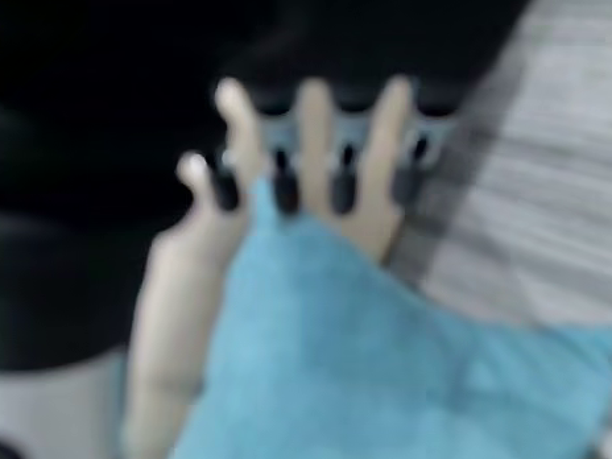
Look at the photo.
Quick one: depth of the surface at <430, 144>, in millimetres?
roughly 114 millimetres
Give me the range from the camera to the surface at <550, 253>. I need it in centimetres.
roughly 53.0 centimetres
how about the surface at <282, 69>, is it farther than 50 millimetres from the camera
yes
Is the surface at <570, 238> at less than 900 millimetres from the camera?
yes
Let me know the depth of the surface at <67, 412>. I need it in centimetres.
roughly 10.1 centimetres
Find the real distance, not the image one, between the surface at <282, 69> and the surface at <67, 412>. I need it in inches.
roughly 3.7 inches
